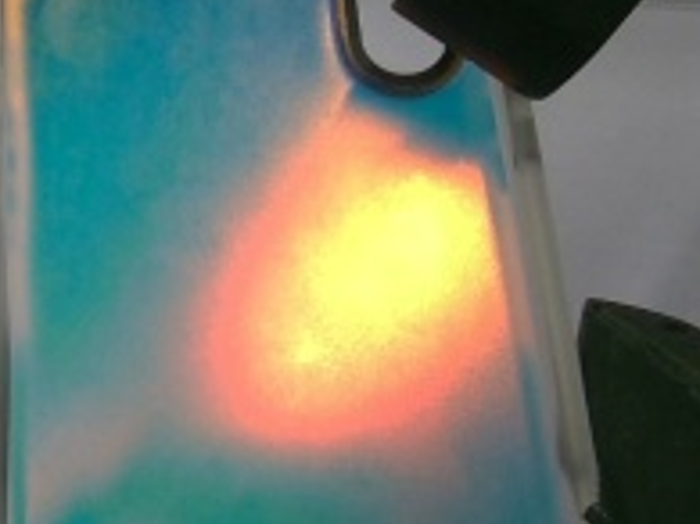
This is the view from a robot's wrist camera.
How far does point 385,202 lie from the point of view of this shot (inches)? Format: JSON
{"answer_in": 3.7}

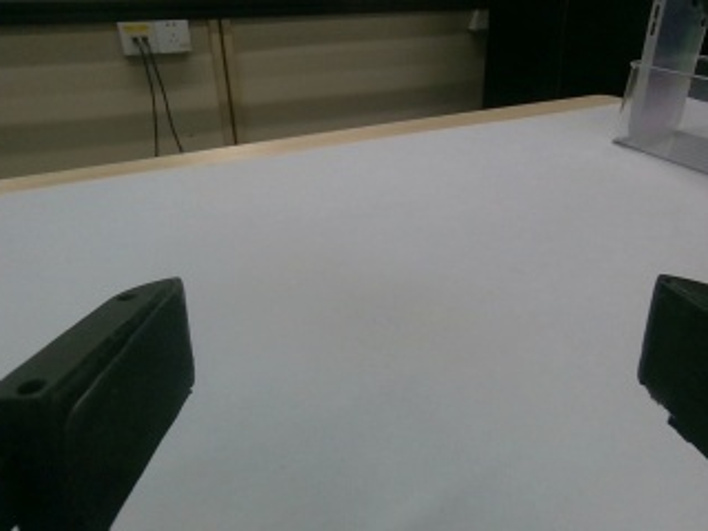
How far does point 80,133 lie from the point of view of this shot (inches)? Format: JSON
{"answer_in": 50.7}

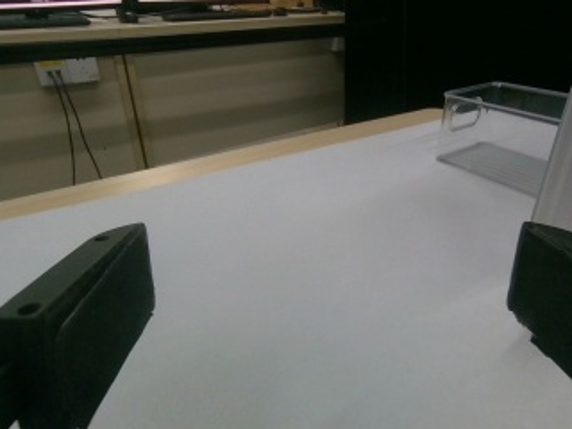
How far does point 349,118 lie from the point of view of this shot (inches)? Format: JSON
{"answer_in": 59.2}

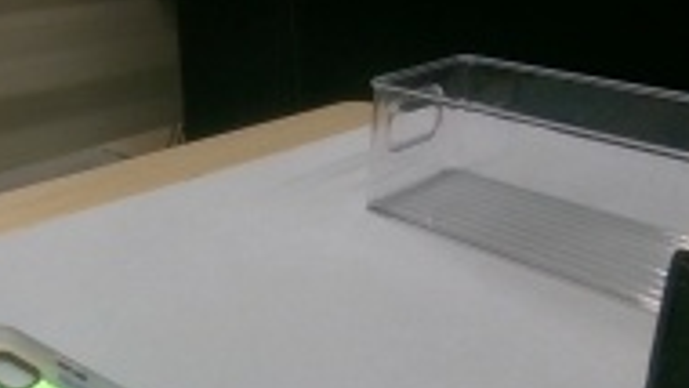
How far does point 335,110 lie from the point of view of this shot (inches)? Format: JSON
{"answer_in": 28.2}

